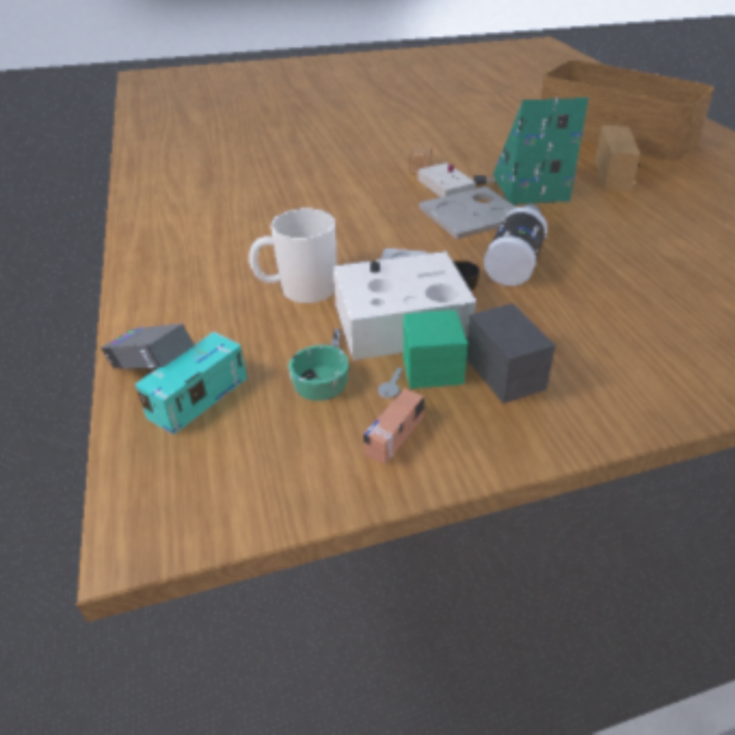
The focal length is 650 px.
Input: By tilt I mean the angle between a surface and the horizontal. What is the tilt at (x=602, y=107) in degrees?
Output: 90 deg
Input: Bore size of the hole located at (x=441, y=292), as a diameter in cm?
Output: 3.9 centimeters
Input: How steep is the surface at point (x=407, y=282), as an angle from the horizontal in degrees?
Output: 1 deg
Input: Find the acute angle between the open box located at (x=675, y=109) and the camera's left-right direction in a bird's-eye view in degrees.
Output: 40 deg
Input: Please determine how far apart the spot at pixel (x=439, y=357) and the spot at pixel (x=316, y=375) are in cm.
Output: 14.1 centimeters
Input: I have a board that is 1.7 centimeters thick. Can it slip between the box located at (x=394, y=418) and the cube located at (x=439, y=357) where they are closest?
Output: yes
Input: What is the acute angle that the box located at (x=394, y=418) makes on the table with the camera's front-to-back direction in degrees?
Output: 35 deg
